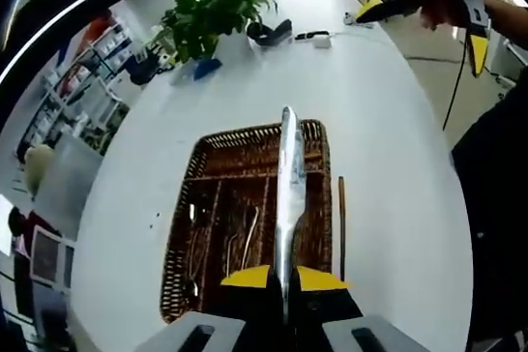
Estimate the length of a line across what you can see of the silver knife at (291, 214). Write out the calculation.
Real size: about 1.5 cm
Endpoints: (277, 214), (301, 215)
Apparent size = sqrt((301 - 277)^2 + (215 - 214)^2) = 24 px
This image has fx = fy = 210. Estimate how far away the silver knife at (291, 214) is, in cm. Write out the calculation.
Depth = focal length * real size / apparent size = 210 * 1.5 / 24 = 13.1 cm
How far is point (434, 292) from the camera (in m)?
0.19
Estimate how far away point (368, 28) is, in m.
0.55
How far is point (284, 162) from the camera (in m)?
0.14
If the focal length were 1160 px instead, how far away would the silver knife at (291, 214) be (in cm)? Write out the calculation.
Depth = focal length * real size / apparent size = 1160 * 1.5 / 24 = 72.5 cm
